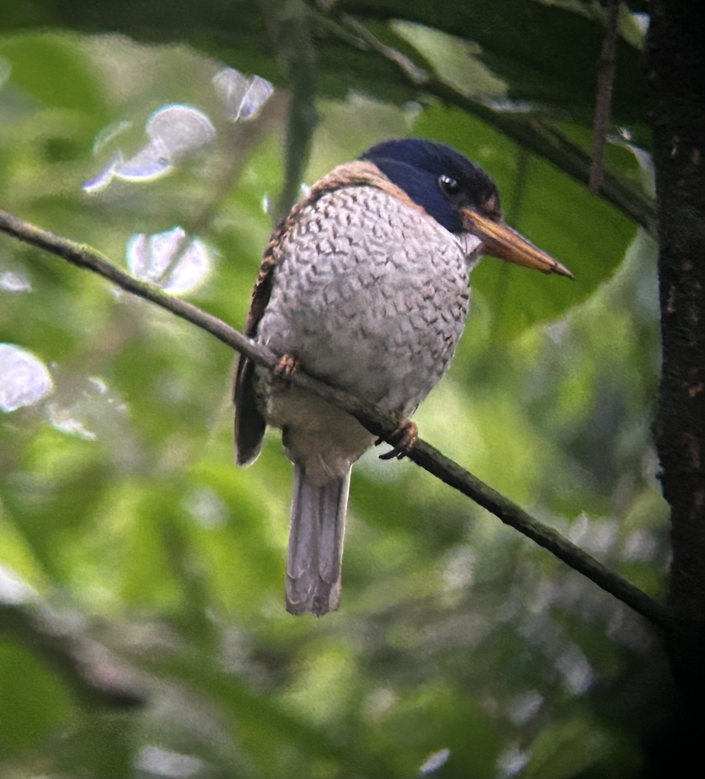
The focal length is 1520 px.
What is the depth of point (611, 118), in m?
0.628
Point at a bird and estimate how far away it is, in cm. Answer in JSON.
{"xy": [362, 324], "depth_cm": 61.3}
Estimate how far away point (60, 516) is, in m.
0.634
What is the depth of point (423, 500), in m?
0.655
